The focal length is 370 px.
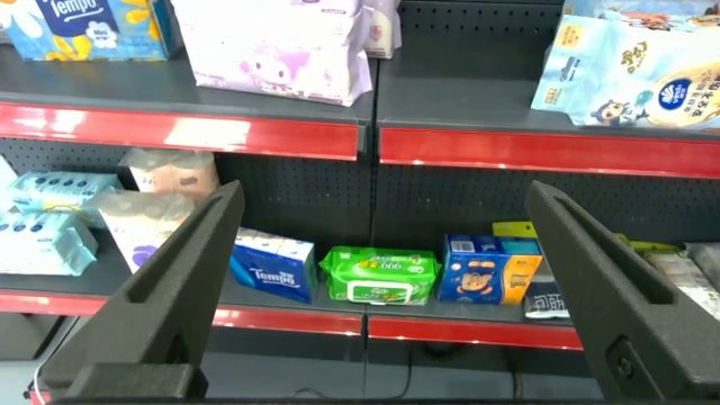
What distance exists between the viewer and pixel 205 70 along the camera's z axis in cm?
42.6

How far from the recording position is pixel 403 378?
942 millimetres

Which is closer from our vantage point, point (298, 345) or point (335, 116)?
point (335, 116)

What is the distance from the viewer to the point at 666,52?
344 mm

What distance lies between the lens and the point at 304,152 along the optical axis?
0.407 m

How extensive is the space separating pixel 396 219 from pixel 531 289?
0.303m

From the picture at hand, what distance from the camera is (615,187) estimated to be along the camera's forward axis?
0.752 meters

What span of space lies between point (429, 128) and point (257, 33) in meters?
0.206

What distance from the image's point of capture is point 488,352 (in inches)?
38.96

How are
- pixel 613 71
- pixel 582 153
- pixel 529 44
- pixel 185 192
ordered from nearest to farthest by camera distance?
pixel 613 71, pixel 582 153, pixel 529 44, pixel 185 192

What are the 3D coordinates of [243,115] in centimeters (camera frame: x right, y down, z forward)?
(-12.4, -10.2, 39.8)

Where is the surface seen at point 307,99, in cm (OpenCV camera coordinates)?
(-5.9, -12.6, 42.4)

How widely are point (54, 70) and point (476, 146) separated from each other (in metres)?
0.531

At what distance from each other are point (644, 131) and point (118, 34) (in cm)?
64.0

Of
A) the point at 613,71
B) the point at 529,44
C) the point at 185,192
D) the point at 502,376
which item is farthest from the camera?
the point at 502,376

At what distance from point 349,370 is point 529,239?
0.570 m

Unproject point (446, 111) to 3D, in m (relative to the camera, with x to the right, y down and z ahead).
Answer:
(0.098, -0.110, 0.417)

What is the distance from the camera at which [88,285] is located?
0.681 meters

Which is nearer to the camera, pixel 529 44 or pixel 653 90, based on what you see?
pixel 653 90

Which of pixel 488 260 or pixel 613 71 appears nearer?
pixel 613 71

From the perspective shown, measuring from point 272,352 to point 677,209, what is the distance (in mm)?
987

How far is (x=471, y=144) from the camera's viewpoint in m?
0.401

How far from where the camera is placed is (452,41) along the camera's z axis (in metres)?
0.583
